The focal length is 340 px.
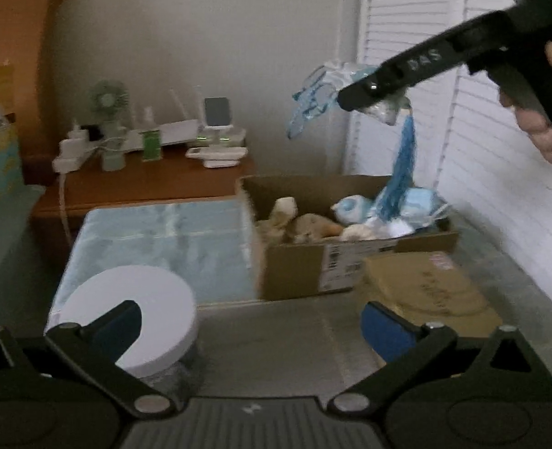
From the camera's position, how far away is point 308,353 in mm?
266

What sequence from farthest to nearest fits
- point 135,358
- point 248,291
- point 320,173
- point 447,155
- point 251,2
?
1. point 320,173
2. point 251,2
3. point 447,155
4. point 248,291
5. point 135,358

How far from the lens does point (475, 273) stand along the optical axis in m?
0.354

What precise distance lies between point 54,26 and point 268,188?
78.9 centimetres

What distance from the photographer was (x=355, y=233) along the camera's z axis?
34.0 centimetres

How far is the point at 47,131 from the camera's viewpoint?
0.662 metres

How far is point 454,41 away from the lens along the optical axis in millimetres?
153

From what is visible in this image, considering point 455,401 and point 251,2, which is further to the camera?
point 251,2

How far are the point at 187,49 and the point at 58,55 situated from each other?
369mm

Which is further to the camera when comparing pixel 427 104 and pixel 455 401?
pixel 427 104

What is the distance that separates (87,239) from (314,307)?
0.284 m

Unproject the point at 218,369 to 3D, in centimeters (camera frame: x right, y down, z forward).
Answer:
(-4.4, 11.4, 24.7)

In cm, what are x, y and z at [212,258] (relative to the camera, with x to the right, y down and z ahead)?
(-7.0, 3.8, 36.6)

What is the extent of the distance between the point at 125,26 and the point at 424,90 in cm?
75.9

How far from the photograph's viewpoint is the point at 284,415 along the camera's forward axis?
0.057 metres

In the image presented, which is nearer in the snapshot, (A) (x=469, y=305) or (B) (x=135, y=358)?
(B) (x=135, y=358)

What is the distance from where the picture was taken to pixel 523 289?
331mm

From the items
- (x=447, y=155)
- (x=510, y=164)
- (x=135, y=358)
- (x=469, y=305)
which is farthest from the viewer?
(x=447, y=155)

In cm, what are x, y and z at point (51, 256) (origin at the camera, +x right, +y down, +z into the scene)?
(-47.7, 7.0, 60.6)

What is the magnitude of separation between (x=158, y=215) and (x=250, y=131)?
0.606 meters

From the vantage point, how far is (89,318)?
0.191m

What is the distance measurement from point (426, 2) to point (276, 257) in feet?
2.083

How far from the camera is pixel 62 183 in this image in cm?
63.1
